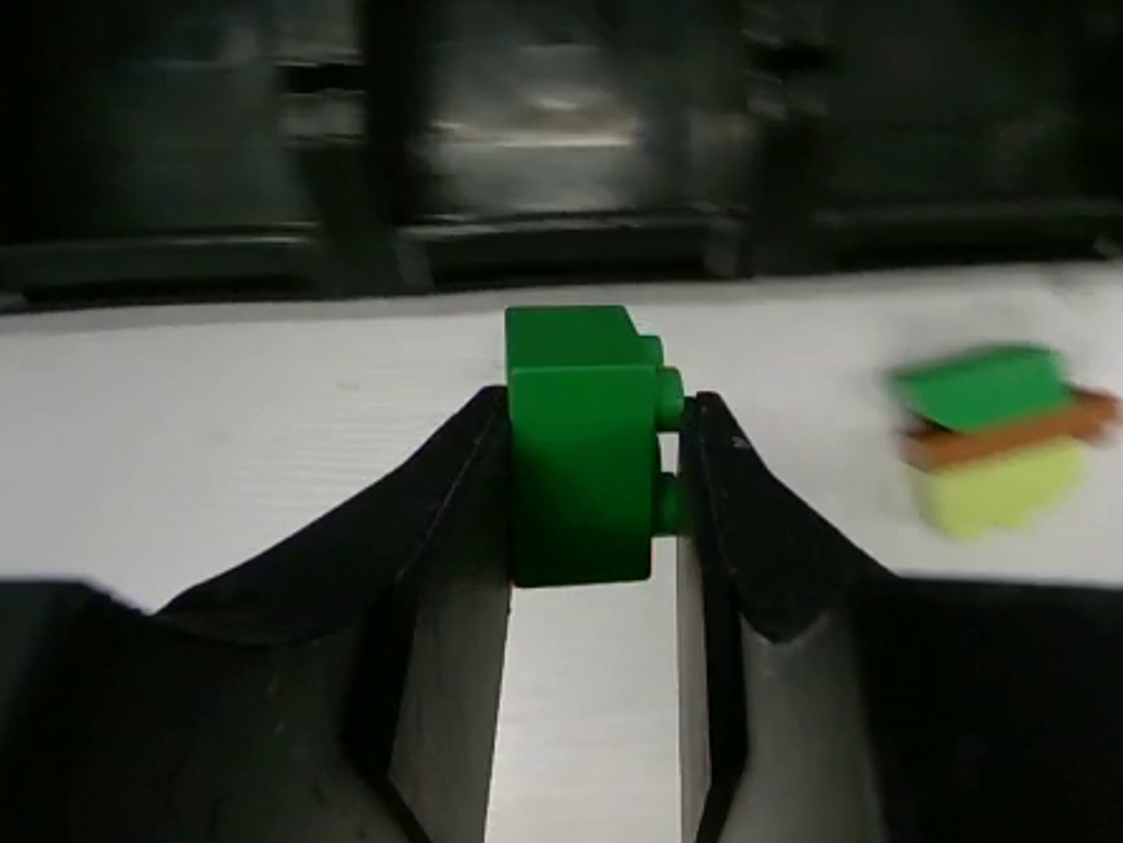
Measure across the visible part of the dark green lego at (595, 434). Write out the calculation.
True span ≈ 3.9 cm
Edges: (591, 307), (601, 582)
Apparent span = √((601 - 591)² + (582 - 307)²) = 275 px
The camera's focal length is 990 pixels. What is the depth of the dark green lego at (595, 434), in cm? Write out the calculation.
Distance = focal length · true span / apparent span = 990 · 3.9 / 275 = 14.0 cm
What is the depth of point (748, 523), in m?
0.093
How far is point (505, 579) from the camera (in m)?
0.129
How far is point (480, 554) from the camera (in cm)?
10.8
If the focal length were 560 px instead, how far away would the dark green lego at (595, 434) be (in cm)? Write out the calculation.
Distance = focal length · true span / apparent span = 560 · 3.9 / 275 = 7.9 cm
